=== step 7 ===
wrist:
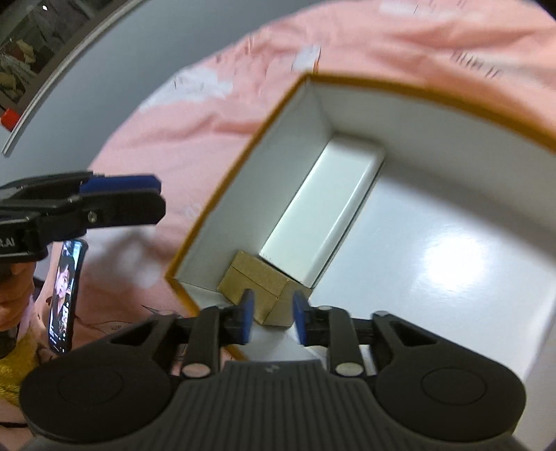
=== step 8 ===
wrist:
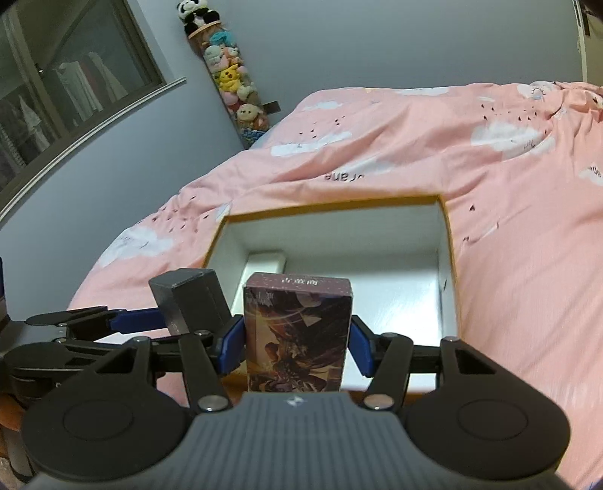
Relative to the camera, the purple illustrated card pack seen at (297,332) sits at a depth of five inches.
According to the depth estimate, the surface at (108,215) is forty-eight inches from the camera.
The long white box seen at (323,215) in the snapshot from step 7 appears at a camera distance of nine inches.
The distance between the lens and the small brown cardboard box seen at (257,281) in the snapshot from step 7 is eight inches.
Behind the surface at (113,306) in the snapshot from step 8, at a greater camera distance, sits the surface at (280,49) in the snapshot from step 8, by forty-nine inches.
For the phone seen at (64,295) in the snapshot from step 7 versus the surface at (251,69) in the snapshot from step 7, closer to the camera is the phone seen at (64,295) in the snapshot from step 7.
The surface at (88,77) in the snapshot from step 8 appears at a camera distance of forty-two inches.
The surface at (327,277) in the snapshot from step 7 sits nine inches from the camera.
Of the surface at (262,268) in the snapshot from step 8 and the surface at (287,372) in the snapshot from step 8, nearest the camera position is the surface at (287,372) in the snapshot from step 8.
